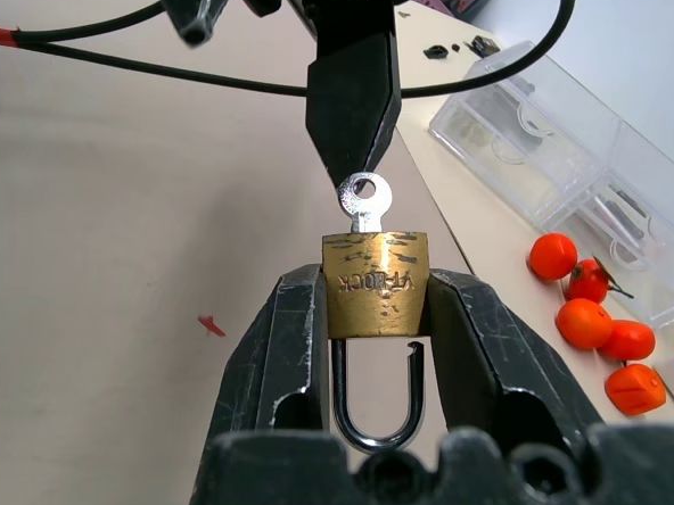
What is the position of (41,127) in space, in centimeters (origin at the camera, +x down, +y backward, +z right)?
(-6.9, -24.9, -16.4)

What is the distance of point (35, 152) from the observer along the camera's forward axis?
238mm

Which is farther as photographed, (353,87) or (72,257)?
(72,257)

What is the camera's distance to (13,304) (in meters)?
0.19

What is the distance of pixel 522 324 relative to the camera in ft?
0.24

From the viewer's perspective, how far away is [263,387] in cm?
6.3

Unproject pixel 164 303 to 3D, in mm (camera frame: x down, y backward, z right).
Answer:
(25, -224, -86)

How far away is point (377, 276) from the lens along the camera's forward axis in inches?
3.93

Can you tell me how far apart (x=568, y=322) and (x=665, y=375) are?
0.11 meters

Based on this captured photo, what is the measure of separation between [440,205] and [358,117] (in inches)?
10.84

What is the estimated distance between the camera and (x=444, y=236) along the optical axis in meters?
0.37

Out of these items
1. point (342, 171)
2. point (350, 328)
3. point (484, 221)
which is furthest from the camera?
point (484, 221)

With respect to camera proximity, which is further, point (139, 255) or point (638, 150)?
point (638, 150)

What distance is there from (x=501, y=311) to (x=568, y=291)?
36.2 centimetres

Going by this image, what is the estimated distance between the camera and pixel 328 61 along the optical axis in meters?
0.15

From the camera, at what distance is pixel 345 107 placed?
0.14m

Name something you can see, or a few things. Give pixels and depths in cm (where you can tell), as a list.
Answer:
- brass padlock (376, 283): 9.9 cm
- silver shackle (376, 398)
- key (364, 203): 11.4 cm

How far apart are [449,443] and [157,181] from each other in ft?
0.82
